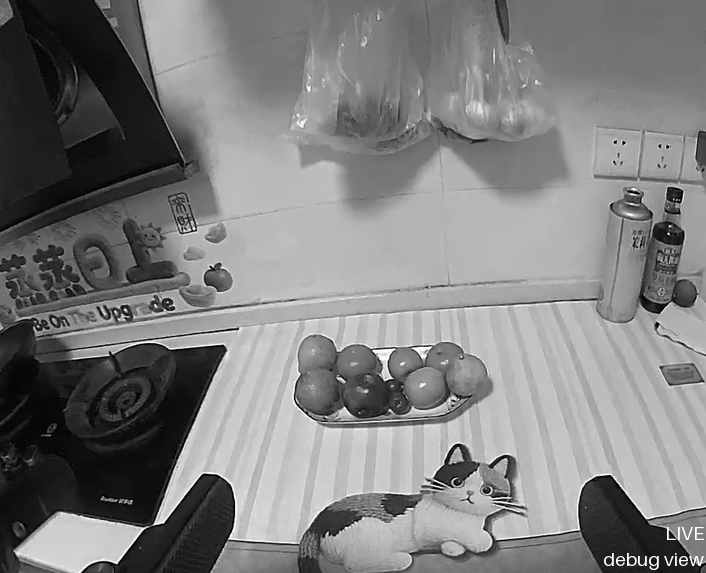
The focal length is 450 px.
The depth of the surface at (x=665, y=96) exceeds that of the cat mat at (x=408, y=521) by ten centimetres.
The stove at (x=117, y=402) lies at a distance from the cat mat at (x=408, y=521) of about fifty-eight centimetres.
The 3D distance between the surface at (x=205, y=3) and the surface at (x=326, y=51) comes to twenty-six centimetres.
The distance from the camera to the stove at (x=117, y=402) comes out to seventy-four centimetres.
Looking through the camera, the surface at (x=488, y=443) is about fifty-six centimetres away.
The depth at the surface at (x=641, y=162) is sixty-four centimetres.
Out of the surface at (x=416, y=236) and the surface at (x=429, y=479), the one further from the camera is the surface at (x=416, y=236).
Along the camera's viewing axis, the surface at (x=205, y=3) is fifty-nine centimetres out.
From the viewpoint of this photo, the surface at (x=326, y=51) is fifty-three centimetres away.
